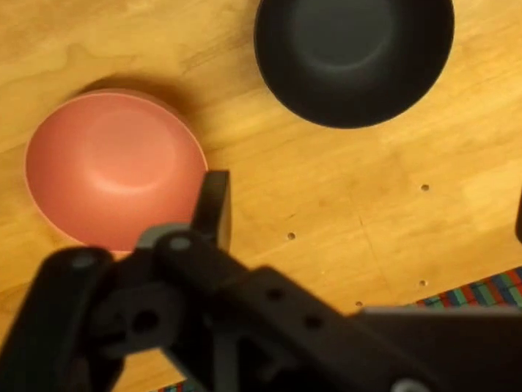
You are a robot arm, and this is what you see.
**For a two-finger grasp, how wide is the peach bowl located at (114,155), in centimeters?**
approx. 16.8 centimeters

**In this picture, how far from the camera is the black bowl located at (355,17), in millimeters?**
approx. 524 millimeters

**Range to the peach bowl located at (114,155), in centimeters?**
approx. 56.3 centimeters

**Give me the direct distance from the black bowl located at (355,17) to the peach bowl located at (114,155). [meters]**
approx. 0.284 meters

